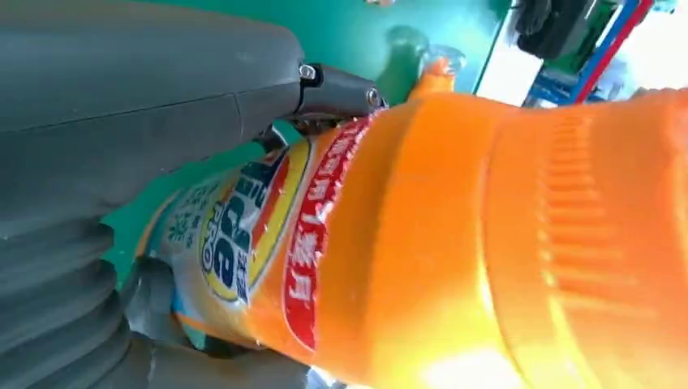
the spot at column 389, row 88 vs the spot at column 122, row 241 closest:
the spot at column 122, row 241
sensor-to-spot at column 120, row 238 distance:
28 centimetres
